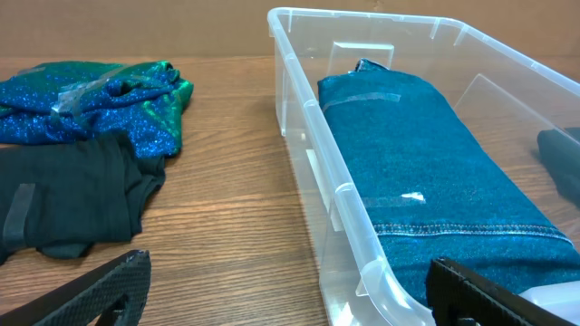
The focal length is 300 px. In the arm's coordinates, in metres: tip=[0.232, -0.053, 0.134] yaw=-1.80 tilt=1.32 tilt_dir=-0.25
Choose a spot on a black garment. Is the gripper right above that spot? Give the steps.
Black garment: at (95, 184)
Going straight down, the gripper lands: below the picture
Gap right in the picture ≈ -0.163 m
Gap up in the picture ≈ 0.132 m
Picture right, in the arm's axes = (cos(yaw), sin(yaw)) = (cos(-1.80), sin(-1.80)) = (-0.227, -0.974)
Picture up, in the arm's axes = (-sin(yaw), cos(yaw)) = (0.974, -0.227)
Move = gap right × picture right + gap up × picture up = -0.163 × (-0.227, -0.974) + 0.132 × (0.974, -0.227) = (0.166, 0.129) m
Goal = tip + move = (0.232, -0.053) + (0.166, 0.129) = (0.398, 0.076) m
Length of the move = √(0.166² + 0.129²) = 0.210 m
Lined up (within 0.02 m)? 0.210 ≥ 0.02, so no
